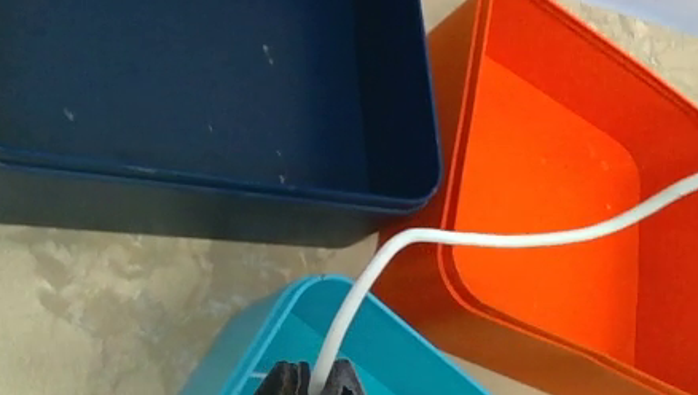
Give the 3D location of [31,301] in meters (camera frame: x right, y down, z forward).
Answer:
(-0.114, 0.038, 0.243)

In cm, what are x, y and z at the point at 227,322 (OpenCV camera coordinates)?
(-5.0, 5.2, 27.8)

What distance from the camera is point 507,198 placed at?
1.270 ft

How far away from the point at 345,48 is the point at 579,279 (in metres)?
0.19

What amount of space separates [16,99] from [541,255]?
27.4 cm

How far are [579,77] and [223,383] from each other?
0.30 meters

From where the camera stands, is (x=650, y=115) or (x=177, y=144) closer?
(x=177, y=144)

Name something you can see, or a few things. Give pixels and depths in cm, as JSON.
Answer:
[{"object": "navy tray", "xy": [176, 34], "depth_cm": 31.2}, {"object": "orange tray", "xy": [577, 193], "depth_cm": 42.1}]

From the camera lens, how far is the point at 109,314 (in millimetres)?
256

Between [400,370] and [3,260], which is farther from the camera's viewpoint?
[400,370]

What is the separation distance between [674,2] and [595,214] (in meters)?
0.21

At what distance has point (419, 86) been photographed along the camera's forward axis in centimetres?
30.4

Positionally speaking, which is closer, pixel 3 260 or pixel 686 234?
pixel 3 260

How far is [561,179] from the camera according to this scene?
1.369ft

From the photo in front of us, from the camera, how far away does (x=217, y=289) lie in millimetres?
281

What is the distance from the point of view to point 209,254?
0.28 meters

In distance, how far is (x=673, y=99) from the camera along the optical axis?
1.353ft

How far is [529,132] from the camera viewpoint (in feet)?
1.36
